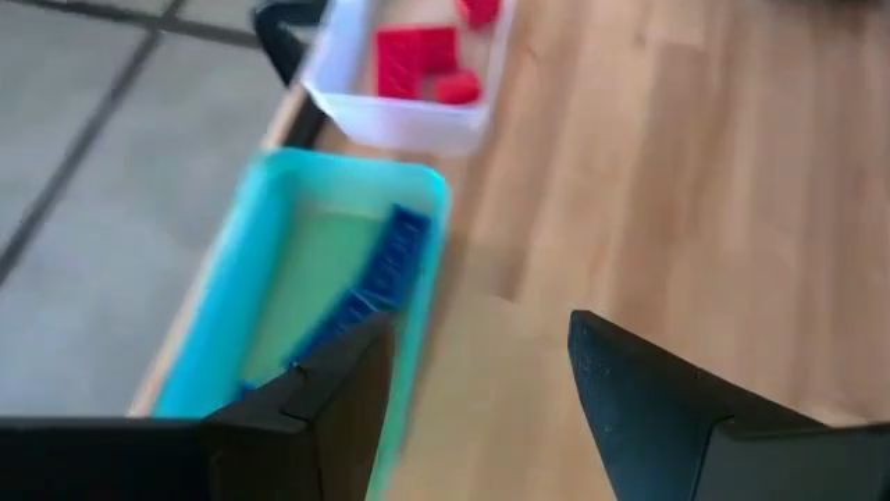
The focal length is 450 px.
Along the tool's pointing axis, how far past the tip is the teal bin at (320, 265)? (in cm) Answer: 20.2
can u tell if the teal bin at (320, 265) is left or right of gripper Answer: left
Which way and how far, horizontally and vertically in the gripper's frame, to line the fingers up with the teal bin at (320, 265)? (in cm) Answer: left 10.2; down 6.1
